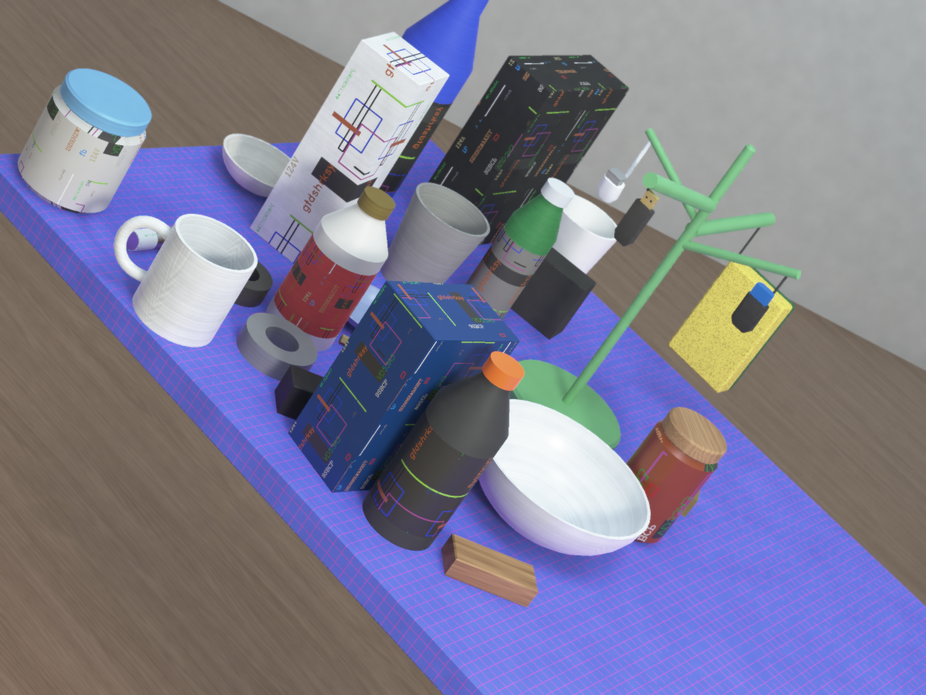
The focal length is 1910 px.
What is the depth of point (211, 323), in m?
1.554
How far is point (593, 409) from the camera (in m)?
1.830
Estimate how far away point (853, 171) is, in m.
4.889
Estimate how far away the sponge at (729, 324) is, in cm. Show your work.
Actual size ~ 7.8 cm
Edge pixels: (699, 301), (761, 350)
Apparent size = sqrt((761 - 699)**2 + (350 - 301)**2) = 79 px
Distance = focal length * actual size / apparent size = 1910 * 7.8 / 79 = 188.6 cm
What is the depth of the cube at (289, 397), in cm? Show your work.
Actual size ~ 4.1 cm
Edge pixels: (280, 413), (307, 371)
Apparent size = sqrt((307 - 280)**2 + (413 - 371)**2) = 50 px
Distance = focal length * actual size / apparent size = 1910 * 4.1 / 50 = 156.6 cm
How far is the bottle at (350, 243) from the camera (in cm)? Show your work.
Actual size ~ 13.8 cm
Edge pixels: (298, 327), (383, 191)
Apparent size = sqrt((383 - 298)**2 + (327 - 191)**2) = 160 px
Distance = focal length * actual size / apparent size = 1910 * 13.8 / 160 = 164.7 cm
